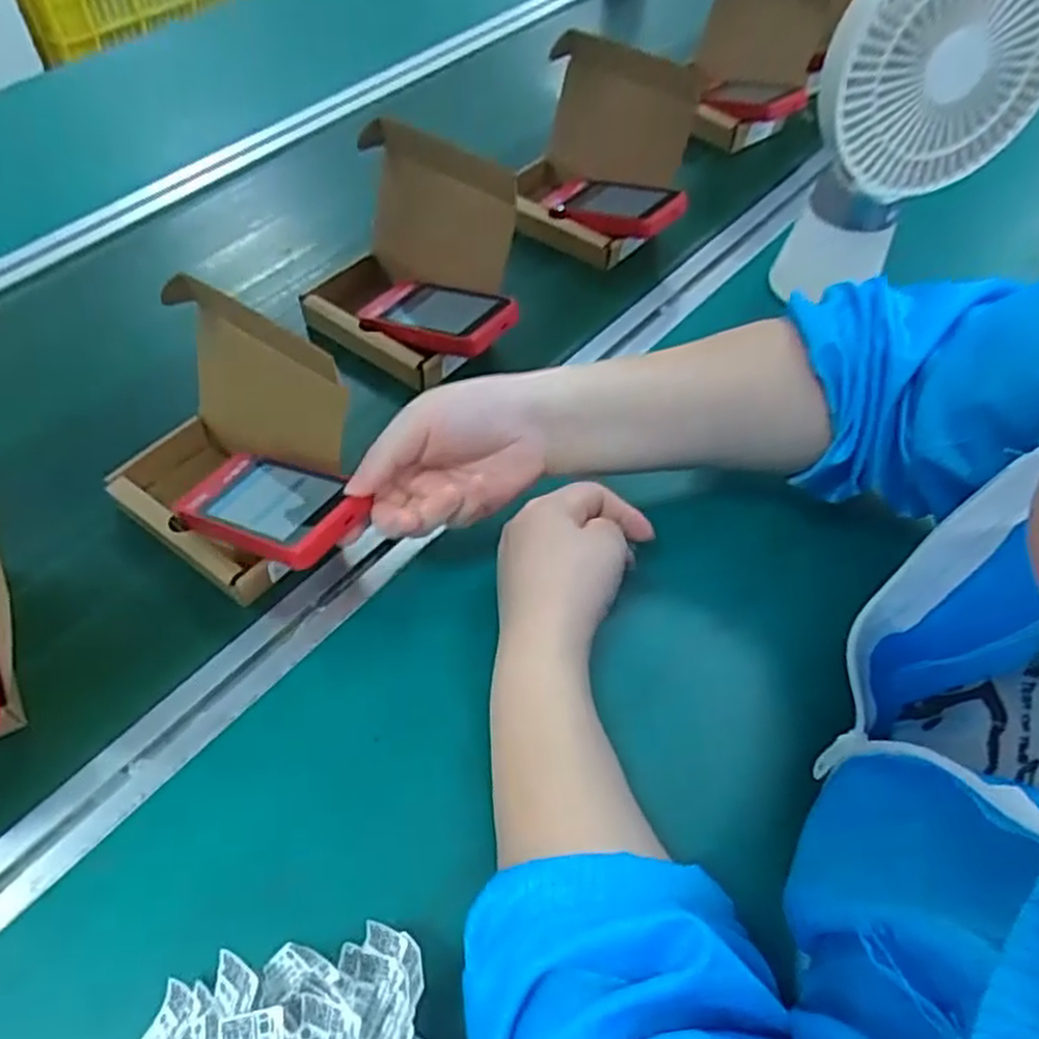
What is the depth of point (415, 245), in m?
0.522
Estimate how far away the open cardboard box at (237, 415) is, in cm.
47.7
